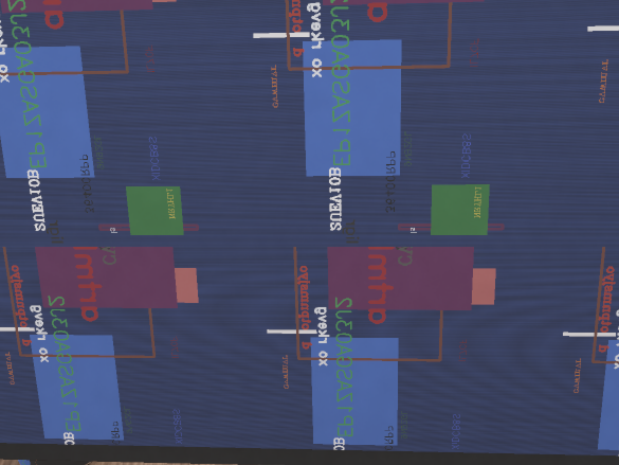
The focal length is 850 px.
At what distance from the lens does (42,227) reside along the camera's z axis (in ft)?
1.434

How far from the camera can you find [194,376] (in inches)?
18.09

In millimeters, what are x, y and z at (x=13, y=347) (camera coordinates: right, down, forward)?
(-161, 63, 462)

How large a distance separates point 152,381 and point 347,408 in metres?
0.106

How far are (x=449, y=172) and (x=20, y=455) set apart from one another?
0.949 feet

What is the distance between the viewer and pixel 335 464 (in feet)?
1.549

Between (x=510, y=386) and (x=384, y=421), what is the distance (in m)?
0.069

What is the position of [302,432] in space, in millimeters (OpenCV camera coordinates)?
(-4, 109, 466)

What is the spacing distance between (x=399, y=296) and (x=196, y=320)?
0.351ft

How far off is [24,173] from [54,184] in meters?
0.016

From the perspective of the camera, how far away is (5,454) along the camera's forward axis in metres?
0.485

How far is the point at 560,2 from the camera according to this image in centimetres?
38.4

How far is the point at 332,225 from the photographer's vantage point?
42.6cm

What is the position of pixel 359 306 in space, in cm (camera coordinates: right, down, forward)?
(2.6, 3.8, 43.9)

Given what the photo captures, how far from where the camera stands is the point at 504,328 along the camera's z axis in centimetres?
43.8

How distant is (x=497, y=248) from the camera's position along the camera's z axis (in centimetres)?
42.4

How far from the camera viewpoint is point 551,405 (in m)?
0.450
